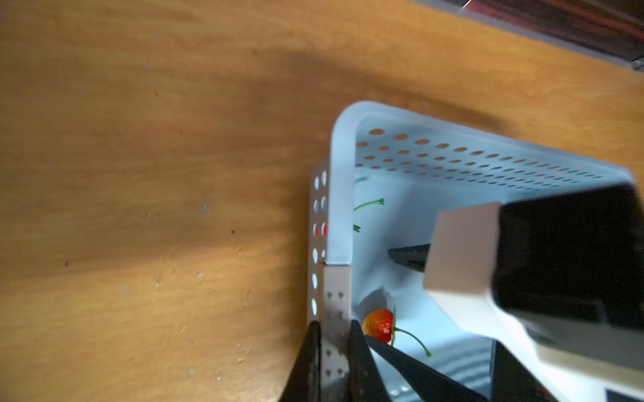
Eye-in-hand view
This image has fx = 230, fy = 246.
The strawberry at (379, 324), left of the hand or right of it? Right, judging by the image.
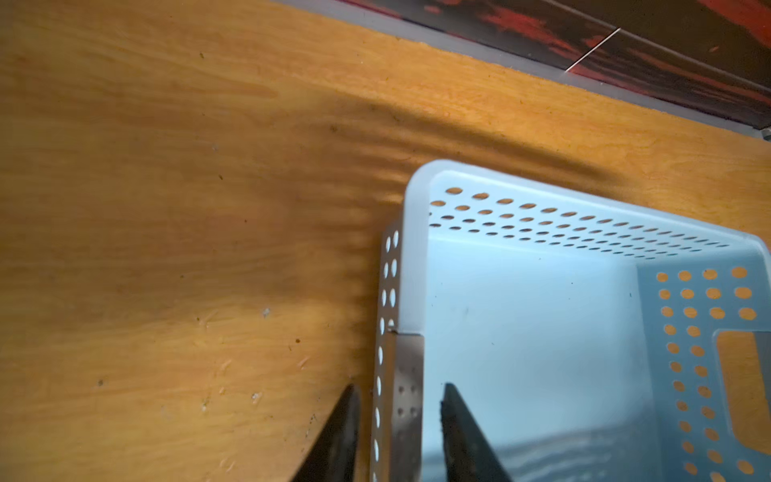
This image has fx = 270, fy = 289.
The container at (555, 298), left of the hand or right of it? Right, judging by the image.
